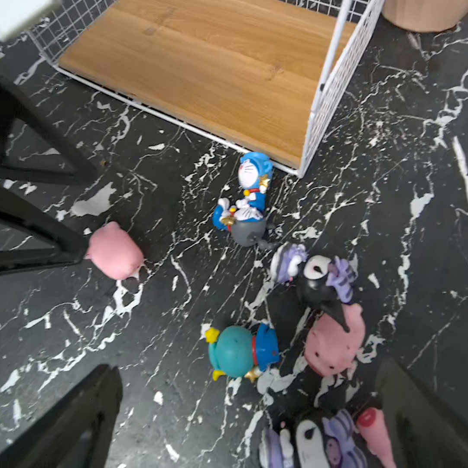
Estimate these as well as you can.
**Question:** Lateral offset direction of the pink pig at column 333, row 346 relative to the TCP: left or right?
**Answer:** Right, that's it.

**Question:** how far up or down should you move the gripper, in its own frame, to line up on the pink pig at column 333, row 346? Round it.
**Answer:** The gripper should go 7 cm down.

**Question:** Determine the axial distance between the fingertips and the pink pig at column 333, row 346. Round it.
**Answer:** 7 cm along the approach axis.

